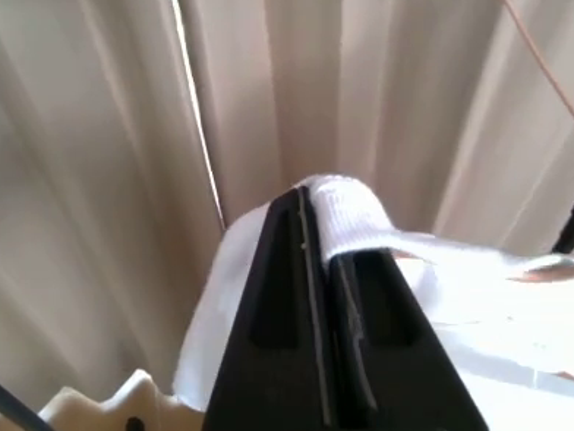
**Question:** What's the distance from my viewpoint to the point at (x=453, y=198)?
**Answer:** 34.8 inches

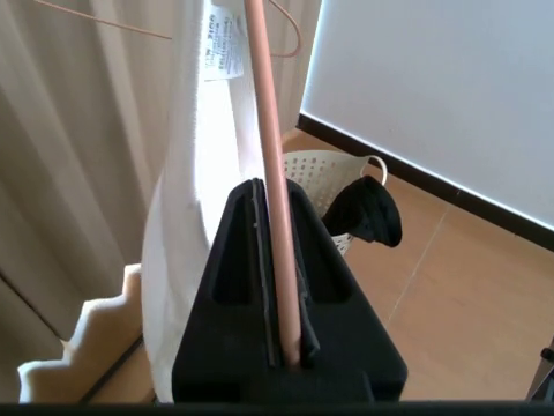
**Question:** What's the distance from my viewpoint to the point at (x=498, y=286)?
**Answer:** 55.4 inches

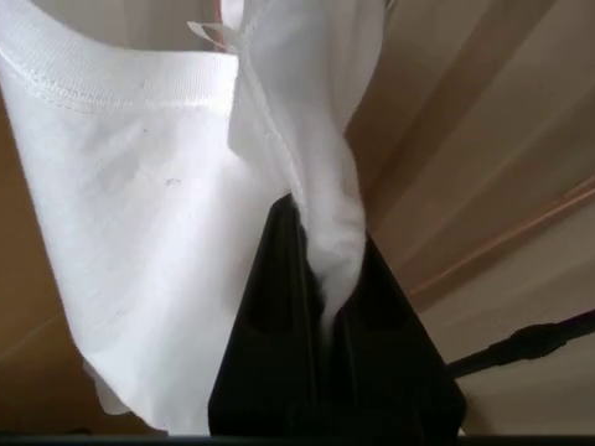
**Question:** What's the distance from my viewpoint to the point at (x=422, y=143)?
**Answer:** 27.5 inches

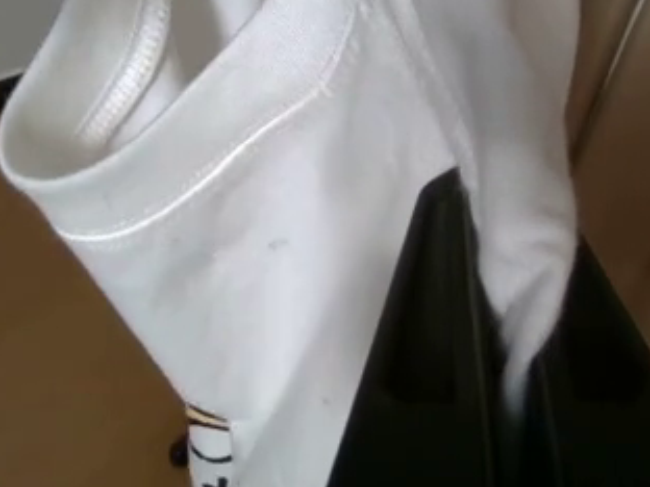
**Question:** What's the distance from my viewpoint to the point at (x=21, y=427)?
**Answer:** 47.0 inches

